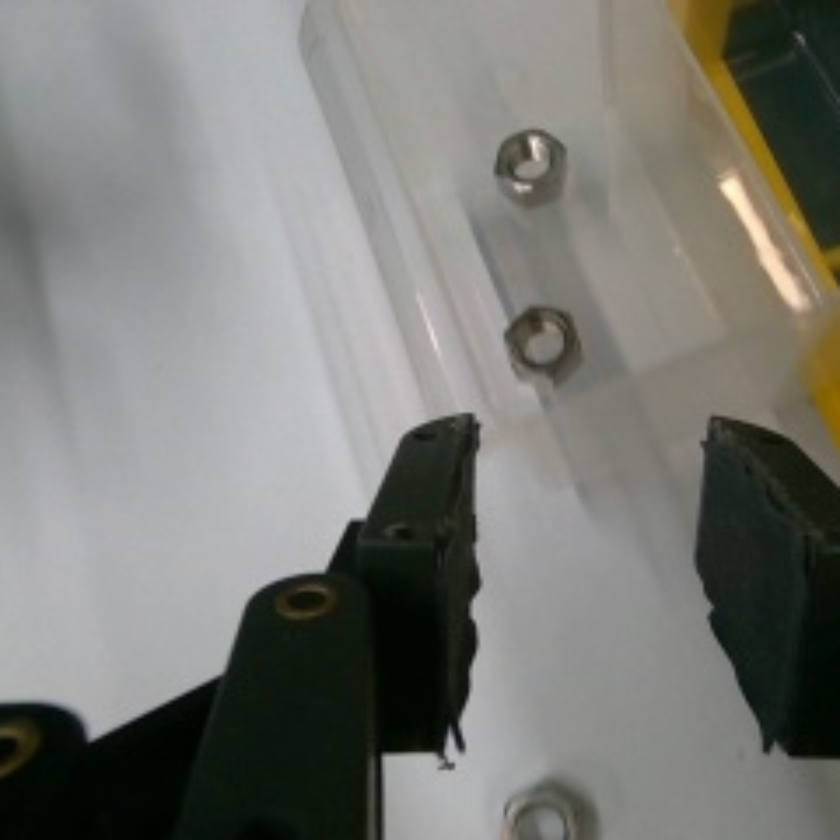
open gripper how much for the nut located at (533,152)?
2.1 centimeters

